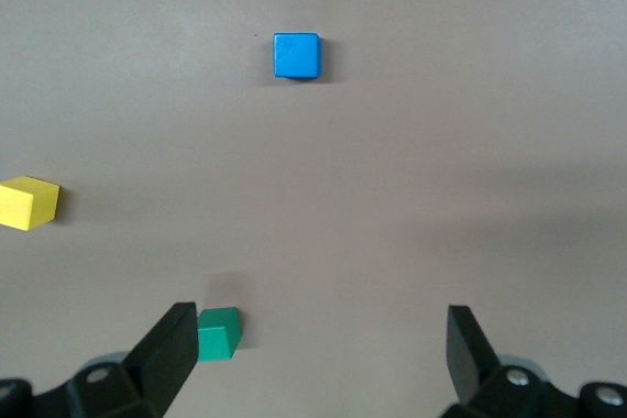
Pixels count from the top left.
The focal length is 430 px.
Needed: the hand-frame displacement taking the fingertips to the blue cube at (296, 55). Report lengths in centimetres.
left 5.2 centimetres, then up 14.1 centimetres, then forward 33.5 centimetres
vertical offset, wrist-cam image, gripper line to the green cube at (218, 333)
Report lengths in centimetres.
down 20.7 centimetres
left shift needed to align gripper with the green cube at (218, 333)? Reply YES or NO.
YES
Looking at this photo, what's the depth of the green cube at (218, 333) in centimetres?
about 54.7 centimetres
